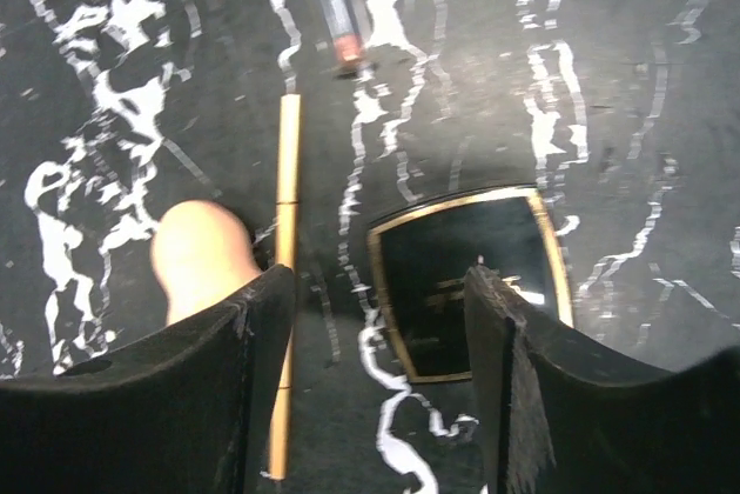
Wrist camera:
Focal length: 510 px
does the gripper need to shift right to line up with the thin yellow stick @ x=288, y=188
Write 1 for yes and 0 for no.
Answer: 0
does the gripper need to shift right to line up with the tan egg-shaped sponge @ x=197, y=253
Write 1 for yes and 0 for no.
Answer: 0
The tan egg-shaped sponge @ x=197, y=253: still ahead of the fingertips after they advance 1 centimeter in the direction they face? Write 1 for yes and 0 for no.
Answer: 1
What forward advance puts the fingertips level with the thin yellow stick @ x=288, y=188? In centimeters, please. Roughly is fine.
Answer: 5
